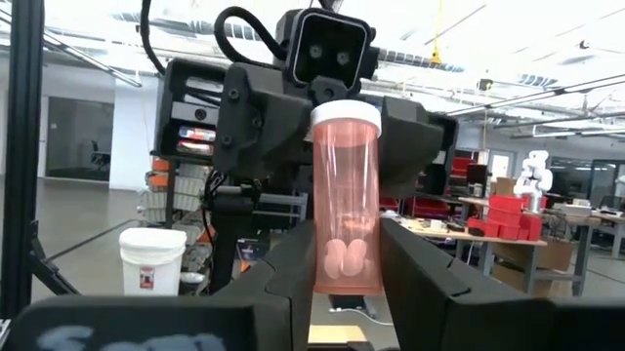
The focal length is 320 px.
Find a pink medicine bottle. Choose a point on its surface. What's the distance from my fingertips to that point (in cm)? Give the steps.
Where the fingertips would meet: pixel (344, 230), depth ≈ 10.9 cm
Pink medicine bottle: pixel (346, 185), depth ≈ 10.0 cm
Ahead = object depth − fingertip depth = 10.0 − 10.9 = -0.9 cm
Right of the fingertips ≈ 0.0 cm
Down from the fingertips ≈ -1.6 cm
Total distance = √(ahead² + right² + down²) = √((-0.9)² + 0.0² + (-1.6)²) = 1.8 cm
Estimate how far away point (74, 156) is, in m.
5.29
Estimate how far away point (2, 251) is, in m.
0.57
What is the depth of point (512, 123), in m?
5.17
